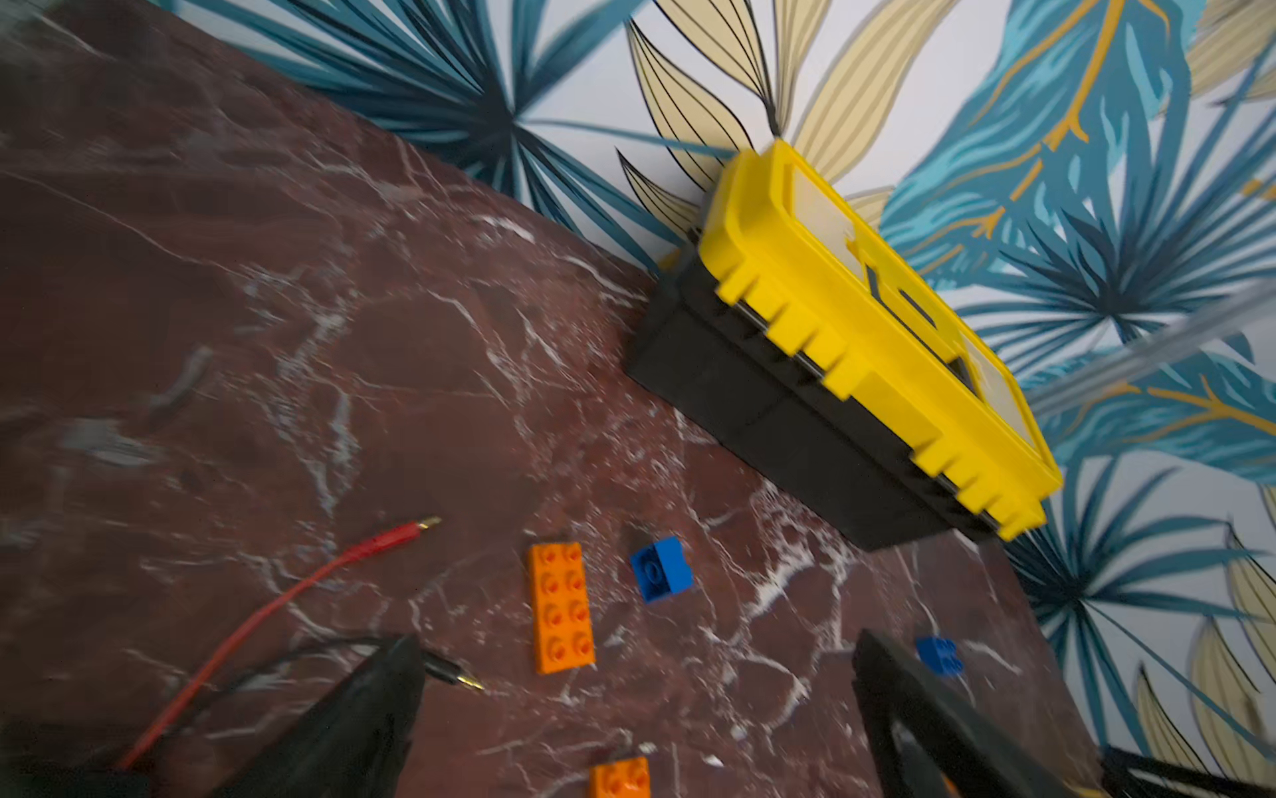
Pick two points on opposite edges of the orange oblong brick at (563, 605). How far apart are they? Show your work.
Physical span ≈ 3.2 cm
Edge pixels: (532, 610), (587, 603)
Apparent span = √((587 - 532)² + (610 - 603)²) = 55 px
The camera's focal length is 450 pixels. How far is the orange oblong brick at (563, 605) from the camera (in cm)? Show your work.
Depth = focal length × physical span / apparent span = 450 × 3.2 / 55 = 26.2 cm
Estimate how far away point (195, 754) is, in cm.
16.6
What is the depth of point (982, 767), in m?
0.061
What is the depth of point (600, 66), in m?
0.367
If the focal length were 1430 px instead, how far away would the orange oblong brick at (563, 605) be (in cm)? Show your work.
Depth = focal length × physical span / apparent span = 1430 × 3.2 / 55 = 83.2 cm
